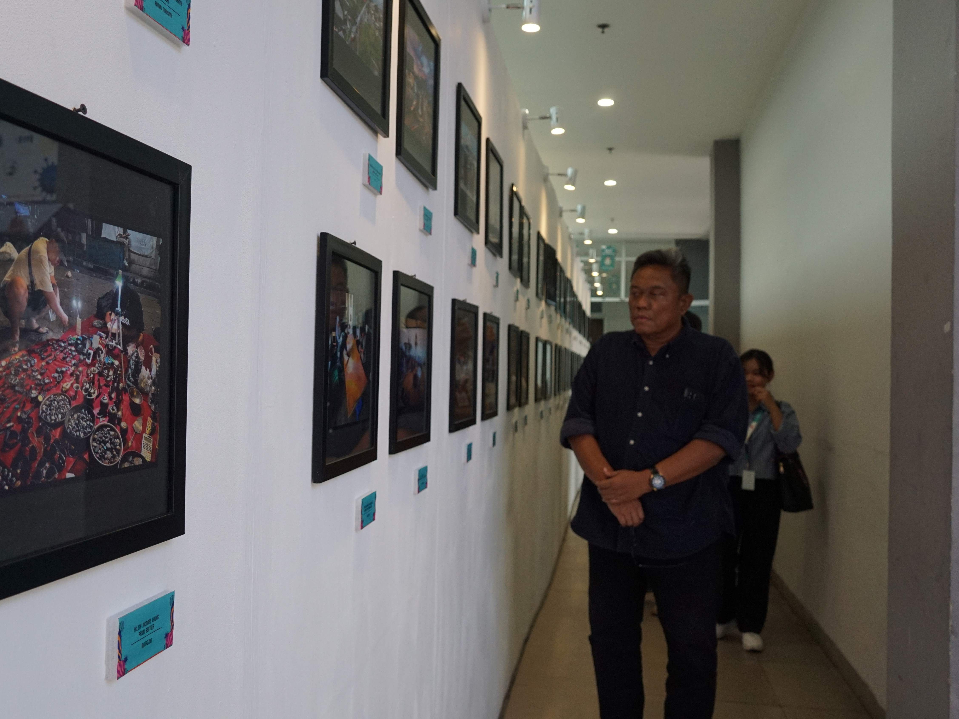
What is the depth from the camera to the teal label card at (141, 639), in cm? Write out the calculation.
Edges: (173, 592), (116, 677)
Actual size across the line of sight ≈ 13.4 cm
Size in pixels = √((173 - 116)² + (677 - 592)²) = 102 px
Focal length ≈ 850 px
Distance = focal length · actual size / size in pixels = 850 · 13.4 / 102 = 111.7 cm
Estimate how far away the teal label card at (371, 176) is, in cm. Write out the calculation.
Edges: (366, 153), (381, 194)
Actual size across the line of sight ≈ 11.1 cm
Size in pixels = √((381 - 366)² + (194 - 153)²) = 44 px
Distance = focal length · actual size / size in pixels = 850 · 11.1 / 44 = 214.4 cm
